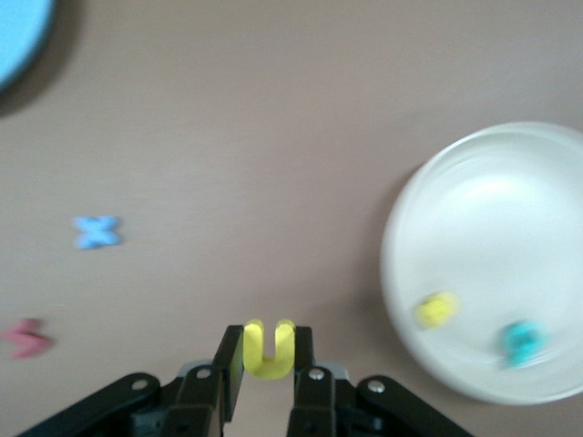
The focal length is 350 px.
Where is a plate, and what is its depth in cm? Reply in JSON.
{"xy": [485, 231], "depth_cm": 27.1}
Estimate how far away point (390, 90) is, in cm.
28.0
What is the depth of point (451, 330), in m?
0.27
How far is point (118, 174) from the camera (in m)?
0.27
